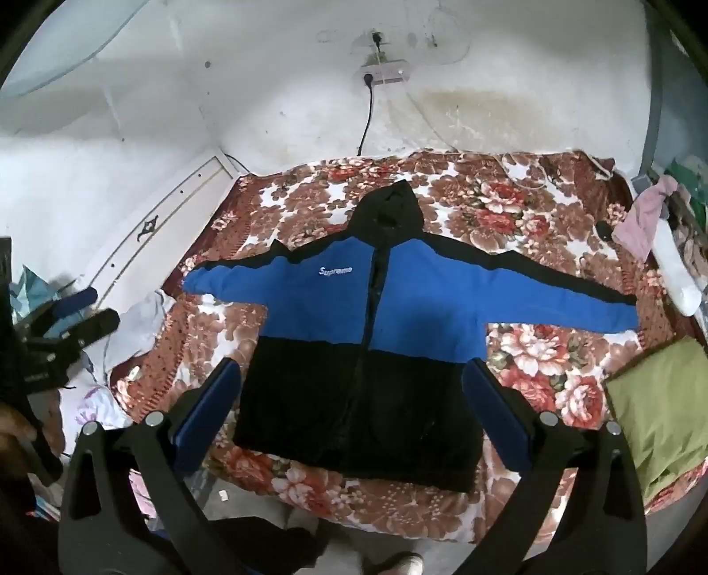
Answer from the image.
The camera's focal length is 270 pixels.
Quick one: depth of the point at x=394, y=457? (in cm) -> 41.0 cm from the camera.
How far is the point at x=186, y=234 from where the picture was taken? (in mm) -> Its depth is about 1087 mm.
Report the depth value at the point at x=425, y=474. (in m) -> About 0.374 m from the camera.
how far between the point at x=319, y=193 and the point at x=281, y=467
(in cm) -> They're about 98.1 cm apart.
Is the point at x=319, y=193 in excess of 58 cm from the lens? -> yes
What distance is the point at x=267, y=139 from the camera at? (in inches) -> Looks like 46.1 in.
